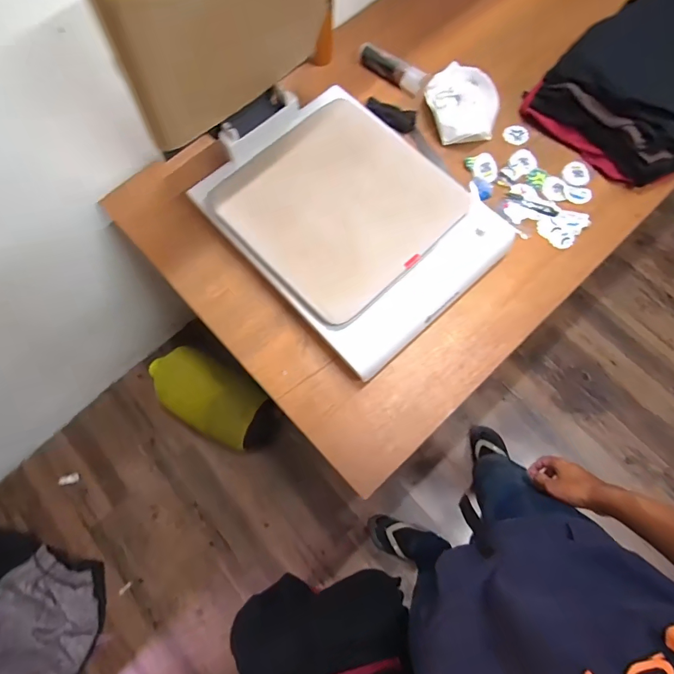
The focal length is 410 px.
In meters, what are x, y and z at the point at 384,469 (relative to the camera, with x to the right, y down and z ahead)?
(0.086, 0.242, 0.742)

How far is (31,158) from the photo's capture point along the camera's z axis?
1.56 metres

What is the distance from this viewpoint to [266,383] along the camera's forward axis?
79.8 cm

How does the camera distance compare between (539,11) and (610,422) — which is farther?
(610,422)

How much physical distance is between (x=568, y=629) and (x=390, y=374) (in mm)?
501

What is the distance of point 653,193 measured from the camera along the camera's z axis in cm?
86.3

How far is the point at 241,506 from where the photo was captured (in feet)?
4.83

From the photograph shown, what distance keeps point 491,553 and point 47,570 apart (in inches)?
61.50

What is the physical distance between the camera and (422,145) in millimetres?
968

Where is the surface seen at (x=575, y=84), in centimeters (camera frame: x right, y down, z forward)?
(50.4, -53.4, 85.8)

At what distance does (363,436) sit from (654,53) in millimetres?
1119

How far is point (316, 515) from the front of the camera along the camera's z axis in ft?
4.71

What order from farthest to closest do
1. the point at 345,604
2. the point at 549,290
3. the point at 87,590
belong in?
the point at 87,590, the point at 345,604, the point at 549,290

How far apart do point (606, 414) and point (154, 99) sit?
170.1 cm

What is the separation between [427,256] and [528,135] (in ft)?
1.48

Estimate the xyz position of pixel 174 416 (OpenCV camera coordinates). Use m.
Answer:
(-0.596, 0.293, 1.488)

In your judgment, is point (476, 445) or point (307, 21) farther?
point (476, 445)

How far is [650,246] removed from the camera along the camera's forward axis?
1.66 meters

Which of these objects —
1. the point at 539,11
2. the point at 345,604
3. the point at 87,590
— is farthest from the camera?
the point at 87,590

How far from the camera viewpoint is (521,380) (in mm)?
1560

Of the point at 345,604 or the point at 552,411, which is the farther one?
the point at 552,411

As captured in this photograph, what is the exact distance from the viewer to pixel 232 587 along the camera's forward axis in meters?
1.40

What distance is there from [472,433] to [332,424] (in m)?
0.91
